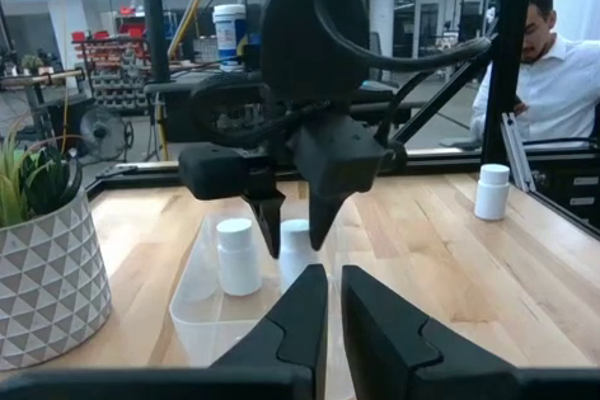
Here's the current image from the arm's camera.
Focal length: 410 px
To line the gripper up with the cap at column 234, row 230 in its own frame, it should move 72 mm to the left and 102 mm down.
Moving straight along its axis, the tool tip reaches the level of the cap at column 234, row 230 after 280 mm.
